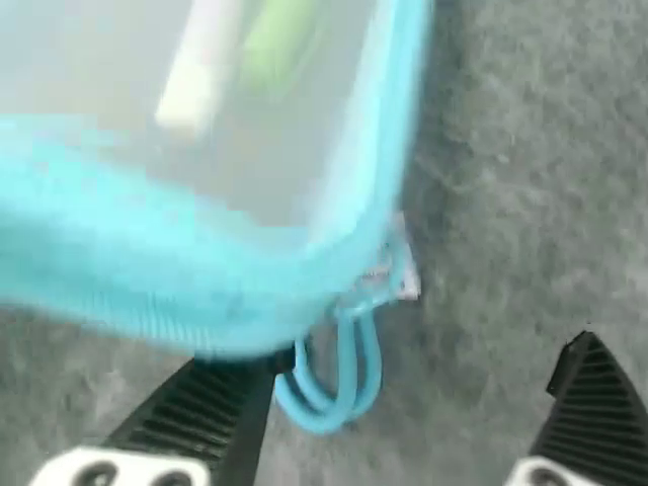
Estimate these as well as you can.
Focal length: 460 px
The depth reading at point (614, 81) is 17.6 centimeters.
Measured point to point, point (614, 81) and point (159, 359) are 19.7 centimeters apart.
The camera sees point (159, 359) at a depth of 15.6 centimeters.
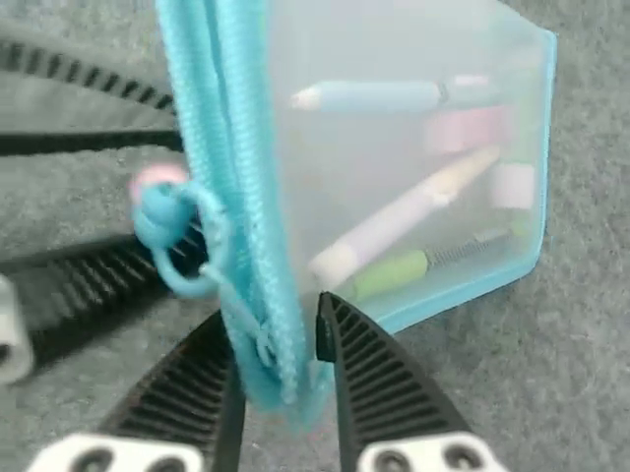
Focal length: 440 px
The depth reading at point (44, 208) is 20.6 centimeters.
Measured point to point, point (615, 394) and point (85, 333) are 26.5 centimeters apart.
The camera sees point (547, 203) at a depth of 24.4 centimeters.
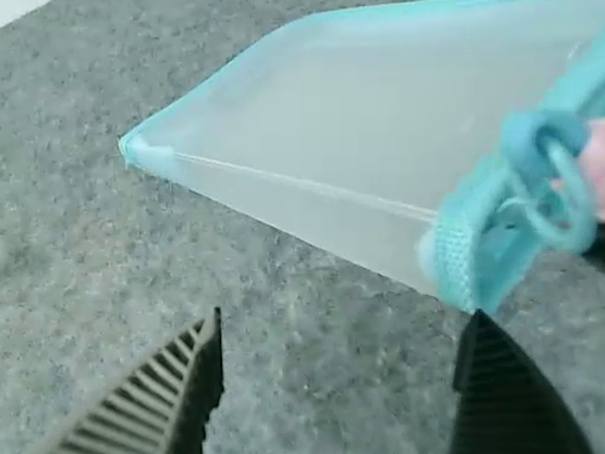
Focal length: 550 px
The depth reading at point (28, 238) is 29.6 centimeters.
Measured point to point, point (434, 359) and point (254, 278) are 8.6 centimeters apart.
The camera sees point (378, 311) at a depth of 23.1 centimeters.
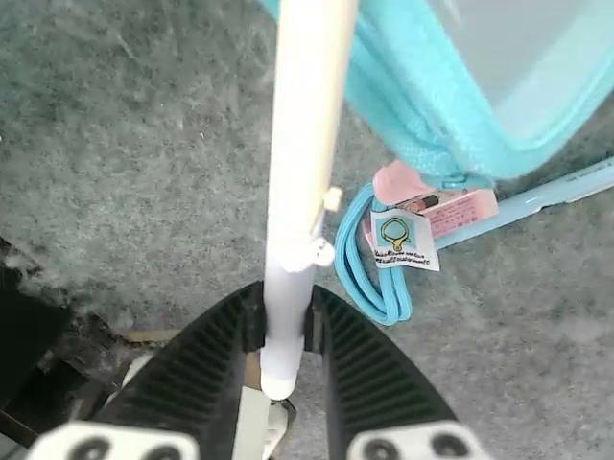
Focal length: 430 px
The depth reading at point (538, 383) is 26.0 centimeters.
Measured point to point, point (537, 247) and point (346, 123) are 11.4 centimeters apart.
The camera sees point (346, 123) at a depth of 18.7 centimeters.
